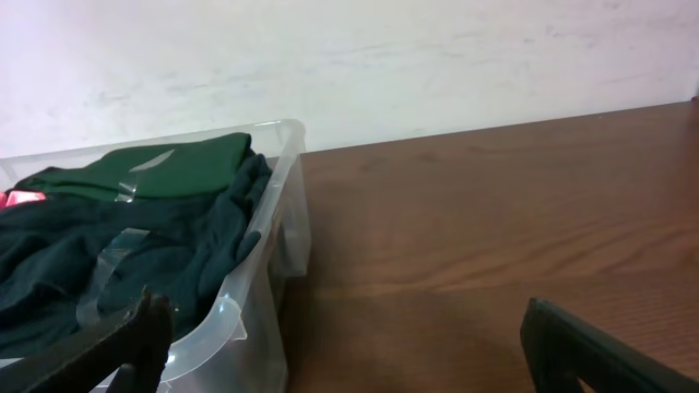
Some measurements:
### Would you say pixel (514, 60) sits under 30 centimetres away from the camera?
No

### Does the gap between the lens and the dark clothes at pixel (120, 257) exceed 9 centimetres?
Yes

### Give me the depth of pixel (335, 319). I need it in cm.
Approx. 30.8 centimetres

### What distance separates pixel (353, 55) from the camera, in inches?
Approx. 21.8 inches

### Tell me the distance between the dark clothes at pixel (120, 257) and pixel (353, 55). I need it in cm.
Approx. 45.6 centimetres

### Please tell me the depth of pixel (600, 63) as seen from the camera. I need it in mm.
Approx. 559 millimetres

